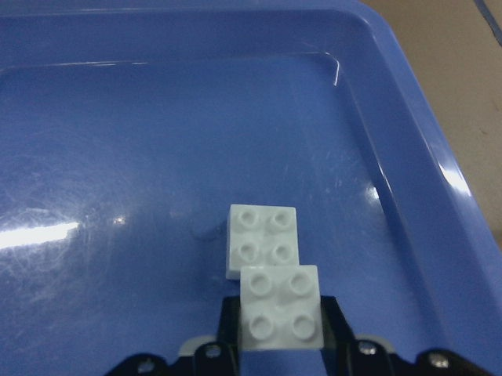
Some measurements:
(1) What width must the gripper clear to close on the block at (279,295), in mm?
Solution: 31 millimetres
